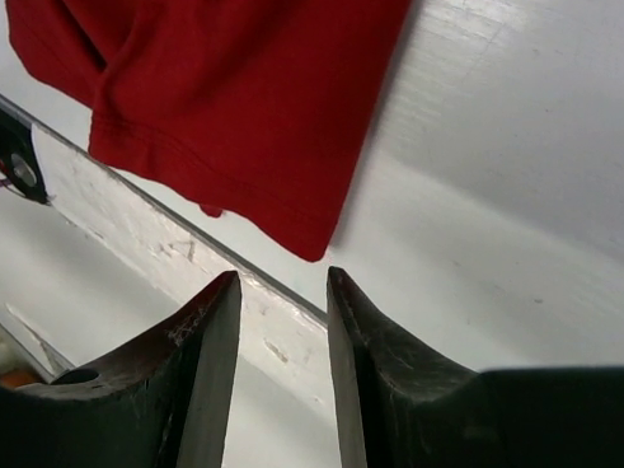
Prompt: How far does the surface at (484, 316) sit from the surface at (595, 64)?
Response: 0.101 m

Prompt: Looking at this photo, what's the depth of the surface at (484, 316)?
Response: 0.193 m

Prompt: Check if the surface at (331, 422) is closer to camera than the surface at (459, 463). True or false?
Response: false

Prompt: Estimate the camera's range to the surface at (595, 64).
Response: 0.123 m

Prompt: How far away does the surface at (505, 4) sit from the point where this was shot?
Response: 0.128 m

